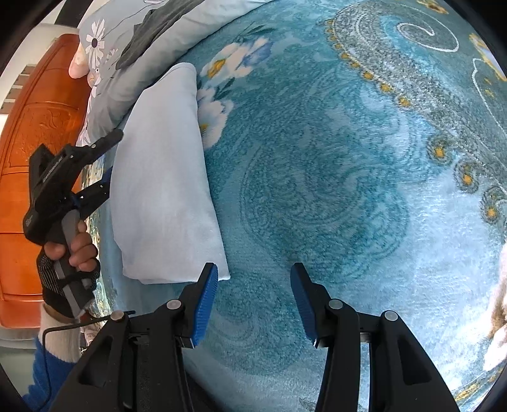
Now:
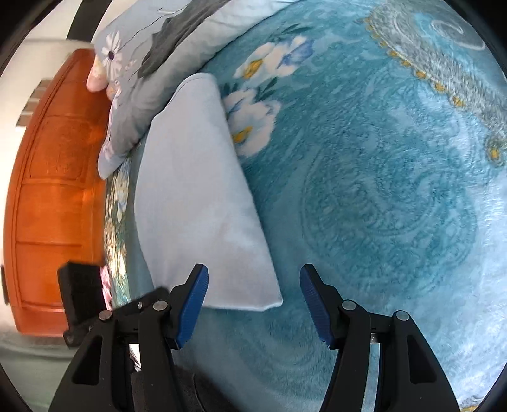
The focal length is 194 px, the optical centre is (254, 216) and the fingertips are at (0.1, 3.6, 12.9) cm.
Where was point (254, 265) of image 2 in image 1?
[209, 246]
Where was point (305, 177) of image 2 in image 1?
[246, 170]
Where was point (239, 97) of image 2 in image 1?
[201, 95]
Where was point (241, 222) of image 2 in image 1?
[201, 208]
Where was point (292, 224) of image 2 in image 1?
[232, 211]
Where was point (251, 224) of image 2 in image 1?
[208, 210]
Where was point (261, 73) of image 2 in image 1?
[222, 73]
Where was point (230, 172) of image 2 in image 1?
[195, 161]
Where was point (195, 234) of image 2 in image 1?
[162, 219]
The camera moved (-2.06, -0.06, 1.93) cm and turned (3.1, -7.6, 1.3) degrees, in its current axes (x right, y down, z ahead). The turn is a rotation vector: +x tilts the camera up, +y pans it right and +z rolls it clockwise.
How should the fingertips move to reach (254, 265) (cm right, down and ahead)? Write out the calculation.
In image 1: (209, 246)
Lens distortion: too large to triangulate
Depth by eye ≈ 12.4 cm
Right of the camera = (x − centre x) × depth / focal length = (254 − 254) × 12.4 / 194 = 0.0 cm
Down from the camera = (y − centre y) × depth / focal length = (265 − 216) × 12.4 / 194 = 3.1 cm
Offset = (right, down, depth) − fingertips = (0.0, 3.1, 12.4) − (0.1, 3.6, 12.9) = (-0.1, -0.5, -0.5) cm
Between the fingers? yes
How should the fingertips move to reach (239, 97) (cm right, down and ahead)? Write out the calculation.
In image 1: (201, 95)
Lens distortion: too large to triangulate
Depth by eye ≈ 16.5 cm
Right of the camera ≈ -1.5 cm
Down from the camera ≈ -11.7 cm
Offset = (right, down, depth) − fingertips = (-1.5, -11.7, 16.5) − (0.1, 3.6, 12.9) = (-1.6, -15.3, 3.6) cm
Between the fingers? no
